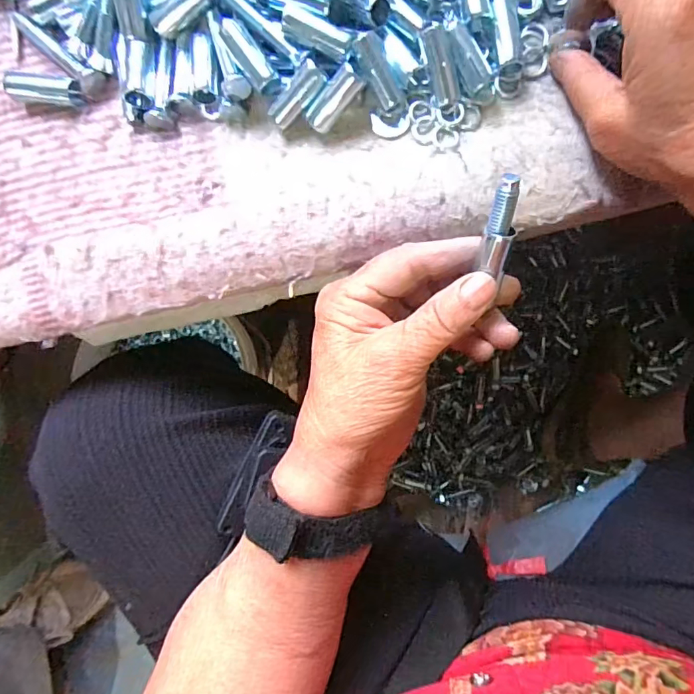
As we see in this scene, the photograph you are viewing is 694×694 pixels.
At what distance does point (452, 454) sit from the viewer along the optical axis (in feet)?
2.078

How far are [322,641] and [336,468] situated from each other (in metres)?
0.101

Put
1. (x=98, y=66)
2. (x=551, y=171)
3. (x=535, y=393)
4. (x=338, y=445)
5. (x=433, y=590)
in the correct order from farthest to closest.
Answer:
(x=535, y=393), (x=433, y=590), (x=98, y=66), (x=551, y=171), (x=338, y=445)

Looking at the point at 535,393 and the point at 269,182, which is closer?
the point at 269,182

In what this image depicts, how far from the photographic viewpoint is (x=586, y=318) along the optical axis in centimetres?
66.9

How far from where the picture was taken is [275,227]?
0.235m

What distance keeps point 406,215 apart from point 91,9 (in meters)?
0.187

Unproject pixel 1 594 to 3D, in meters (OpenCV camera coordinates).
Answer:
(-0.498, 0.361, 0.730)

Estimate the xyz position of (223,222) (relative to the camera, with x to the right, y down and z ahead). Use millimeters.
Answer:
(-60, -62, 236)

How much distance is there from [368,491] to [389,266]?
0.109 meters

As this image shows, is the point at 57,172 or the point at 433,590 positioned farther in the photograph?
the point at 433,590

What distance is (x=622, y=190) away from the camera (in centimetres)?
22.4

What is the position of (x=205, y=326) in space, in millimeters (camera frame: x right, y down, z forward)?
(-179, -27, 621)

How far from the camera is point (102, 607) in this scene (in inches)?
29.75

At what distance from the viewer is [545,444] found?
0.627m

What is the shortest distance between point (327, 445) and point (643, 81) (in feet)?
0.657

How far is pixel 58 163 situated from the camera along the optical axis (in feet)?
0.824

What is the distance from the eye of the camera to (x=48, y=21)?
24.9 centimetres

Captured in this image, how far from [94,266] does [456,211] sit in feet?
0.594

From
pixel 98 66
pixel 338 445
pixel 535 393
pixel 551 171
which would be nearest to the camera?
pixel 338 445

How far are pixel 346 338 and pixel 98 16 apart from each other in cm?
20.6

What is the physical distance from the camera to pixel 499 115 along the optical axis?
233 millimetres

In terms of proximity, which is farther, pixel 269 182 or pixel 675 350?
pixel 675 350
